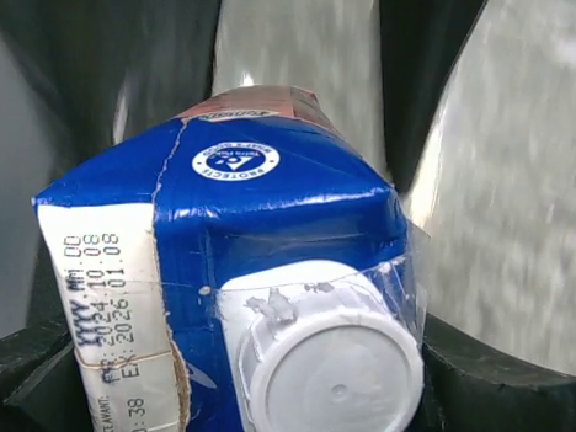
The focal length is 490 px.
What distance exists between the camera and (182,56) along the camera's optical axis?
1.263 ft

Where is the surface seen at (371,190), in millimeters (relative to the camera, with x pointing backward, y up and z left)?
(-78, 4, -13)

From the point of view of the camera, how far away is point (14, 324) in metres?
0.366

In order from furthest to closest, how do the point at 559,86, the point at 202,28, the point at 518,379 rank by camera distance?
the point at 202,28
the point at 559,86
the point at 518,379

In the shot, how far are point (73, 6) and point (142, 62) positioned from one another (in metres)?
0.083

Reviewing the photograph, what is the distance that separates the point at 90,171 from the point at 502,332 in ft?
1.066

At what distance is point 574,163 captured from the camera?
1.146 feet

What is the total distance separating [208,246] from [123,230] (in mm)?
14

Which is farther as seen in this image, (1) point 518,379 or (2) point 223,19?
(2) point 223,19

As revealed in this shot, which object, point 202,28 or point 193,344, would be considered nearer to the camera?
point 193,344

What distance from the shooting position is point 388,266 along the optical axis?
80 millimetres

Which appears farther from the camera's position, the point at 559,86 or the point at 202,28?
the point at 202,28

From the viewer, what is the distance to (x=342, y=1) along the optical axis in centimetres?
38.2

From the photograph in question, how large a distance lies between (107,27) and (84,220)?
0.373 metres

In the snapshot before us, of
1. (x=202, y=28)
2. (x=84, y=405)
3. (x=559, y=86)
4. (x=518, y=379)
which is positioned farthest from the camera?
(x=202, y=28)

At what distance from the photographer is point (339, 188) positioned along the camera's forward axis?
78mm

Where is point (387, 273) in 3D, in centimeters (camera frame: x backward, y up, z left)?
(-8.0, -0.9, -1.6)

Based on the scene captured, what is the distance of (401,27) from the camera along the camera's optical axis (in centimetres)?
13.0

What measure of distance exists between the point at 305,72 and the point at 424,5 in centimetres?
26.9

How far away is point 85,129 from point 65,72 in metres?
0.055

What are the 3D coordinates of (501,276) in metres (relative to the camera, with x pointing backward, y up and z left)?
(-0.343, -0.042, -0.149)

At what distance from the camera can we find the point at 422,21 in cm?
11.6

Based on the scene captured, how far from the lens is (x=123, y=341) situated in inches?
3.13
